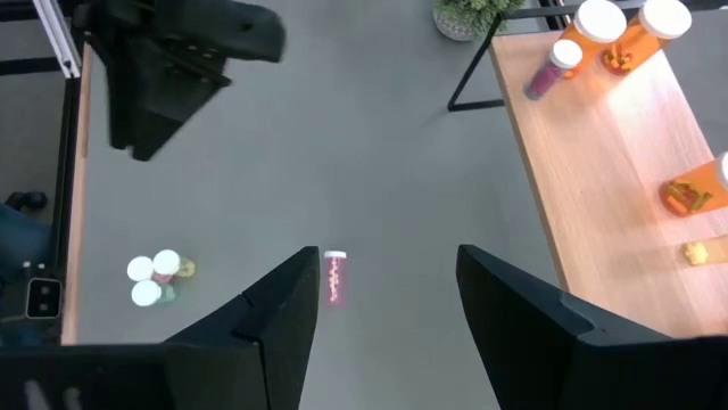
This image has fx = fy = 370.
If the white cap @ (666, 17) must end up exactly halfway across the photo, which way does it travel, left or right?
left

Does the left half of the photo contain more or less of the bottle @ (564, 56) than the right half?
less

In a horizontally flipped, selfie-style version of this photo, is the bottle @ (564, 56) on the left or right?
left

